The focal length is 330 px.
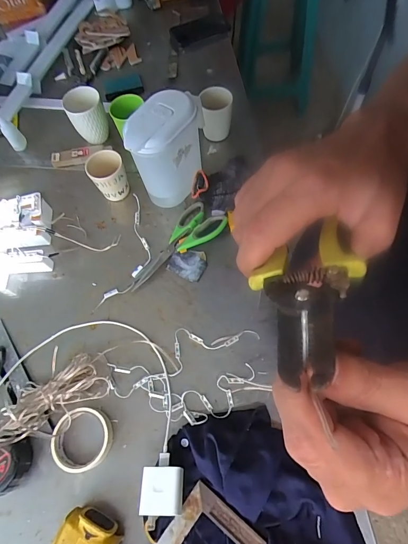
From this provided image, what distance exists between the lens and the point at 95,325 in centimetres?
60.0

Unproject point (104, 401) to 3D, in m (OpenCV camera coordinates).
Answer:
(-0.163, 0.213, 0.540)

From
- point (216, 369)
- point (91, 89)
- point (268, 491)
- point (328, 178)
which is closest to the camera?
point (328, 178)

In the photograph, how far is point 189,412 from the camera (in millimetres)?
528

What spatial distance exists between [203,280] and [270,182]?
0.425 meters

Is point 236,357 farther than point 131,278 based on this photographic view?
No

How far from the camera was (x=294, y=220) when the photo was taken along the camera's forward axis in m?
0.184

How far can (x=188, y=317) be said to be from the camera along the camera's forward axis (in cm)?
59.2

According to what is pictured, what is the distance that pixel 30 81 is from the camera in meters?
0.863

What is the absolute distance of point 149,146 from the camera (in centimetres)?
52.4

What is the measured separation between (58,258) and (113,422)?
33.5cm

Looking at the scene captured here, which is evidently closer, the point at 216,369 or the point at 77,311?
the point at 216,369

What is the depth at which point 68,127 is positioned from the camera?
890mm

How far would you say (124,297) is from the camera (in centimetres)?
61.5

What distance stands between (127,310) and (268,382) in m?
0.278

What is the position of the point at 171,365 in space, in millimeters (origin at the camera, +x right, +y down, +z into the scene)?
(-55, 160, 561)

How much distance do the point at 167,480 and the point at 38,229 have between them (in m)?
0.501

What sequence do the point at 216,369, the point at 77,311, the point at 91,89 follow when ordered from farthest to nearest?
the point at 91,89 → the point at 77,311 → the point at 216,369

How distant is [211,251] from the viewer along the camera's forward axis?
63.3cm

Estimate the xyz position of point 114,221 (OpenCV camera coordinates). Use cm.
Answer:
(-18.7, -10.5, 68.6)

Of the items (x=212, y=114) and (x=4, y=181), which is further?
(x=4, y=181)

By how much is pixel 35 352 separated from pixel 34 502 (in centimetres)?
23.1

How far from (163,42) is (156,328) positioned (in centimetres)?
79.2
